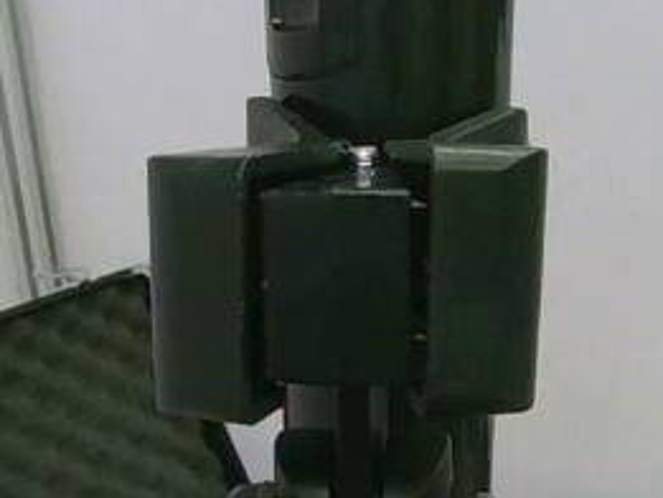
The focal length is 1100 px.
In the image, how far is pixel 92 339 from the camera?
2.252 ft

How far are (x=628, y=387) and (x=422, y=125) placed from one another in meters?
0.665

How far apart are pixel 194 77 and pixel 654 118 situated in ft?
1.097

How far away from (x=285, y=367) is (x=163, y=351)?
1.3 centimetres

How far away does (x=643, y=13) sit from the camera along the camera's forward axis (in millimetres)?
687

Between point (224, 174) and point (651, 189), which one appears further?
point (651, 189)

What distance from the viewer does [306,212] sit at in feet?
0.358

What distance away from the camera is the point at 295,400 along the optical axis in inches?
4.83

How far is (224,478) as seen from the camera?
733 mm

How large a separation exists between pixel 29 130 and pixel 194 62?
16.3 centimetres

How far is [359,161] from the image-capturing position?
0.118 metres

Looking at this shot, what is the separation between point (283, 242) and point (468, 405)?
0.024 meters

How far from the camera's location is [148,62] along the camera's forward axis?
846 millimetres

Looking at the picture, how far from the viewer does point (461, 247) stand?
0.349 feet

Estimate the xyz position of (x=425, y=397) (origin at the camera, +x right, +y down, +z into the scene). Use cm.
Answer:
(0.9, 1.5, 10.8)

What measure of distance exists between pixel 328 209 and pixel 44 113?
828 millimetres

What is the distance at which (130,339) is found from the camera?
708mm

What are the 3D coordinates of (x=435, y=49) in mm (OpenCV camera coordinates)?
(11, -21, 120)

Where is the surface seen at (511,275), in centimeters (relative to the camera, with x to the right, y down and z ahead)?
(1.7, 0.3, 10.6)
